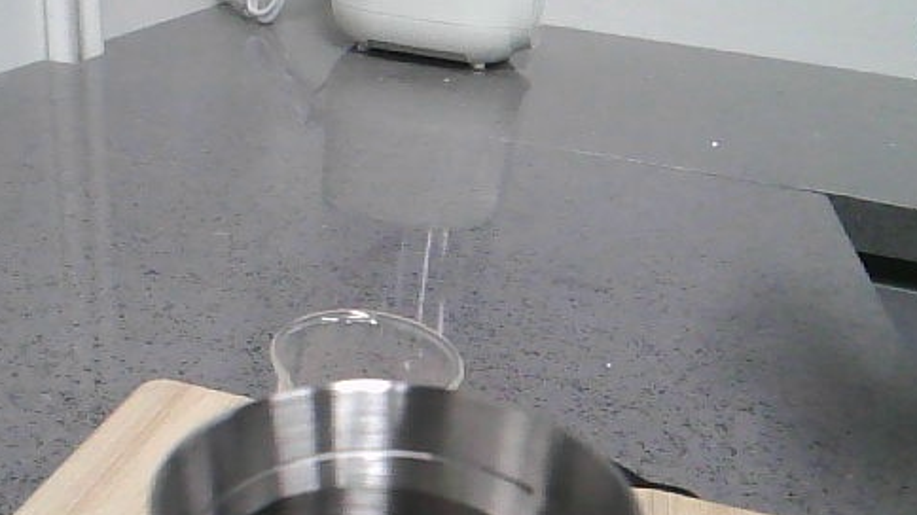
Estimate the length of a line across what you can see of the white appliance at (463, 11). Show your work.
Actual size ≈ 20.7 cm
Endpoints: (334, 11), (540, 11)
Apparent size = 540 − 334 = 206 px
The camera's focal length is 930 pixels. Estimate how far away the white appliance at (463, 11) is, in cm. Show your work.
Depth = focal length × actual size ÷ apparent size = 930 × 20.7 ÷ 206 = 93.5 cm
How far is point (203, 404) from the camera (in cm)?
32.1
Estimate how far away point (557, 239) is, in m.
0.55
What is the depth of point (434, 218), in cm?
56.2
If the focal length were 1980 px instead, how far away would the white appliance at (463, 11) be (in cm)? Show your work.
Depth = focal length × actual size ÷ apparent size = 1980 × 20.7 ÷ 206 = 199.0 cm
